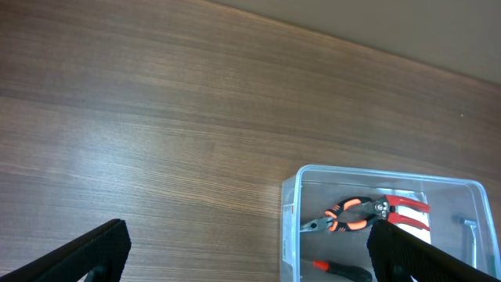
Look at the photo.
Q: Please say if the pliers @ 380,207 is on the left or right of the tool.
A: Right
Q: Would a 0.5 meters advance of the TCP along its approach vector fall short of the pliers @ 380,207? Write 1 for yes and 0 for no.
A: 0
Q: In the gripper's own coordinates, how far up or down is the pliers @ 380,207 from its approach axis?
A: Down 0.222 meters
